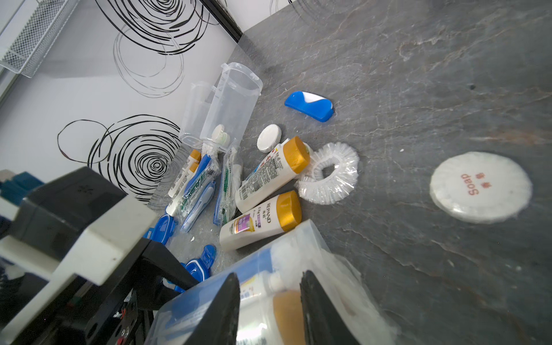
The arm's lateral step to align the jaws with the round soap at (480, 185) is fourteen centimetres right.
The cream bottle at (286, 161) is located fourteen centimetres from the end effector's fingertips.
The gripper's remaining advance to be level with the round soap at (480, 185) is five centimetres.
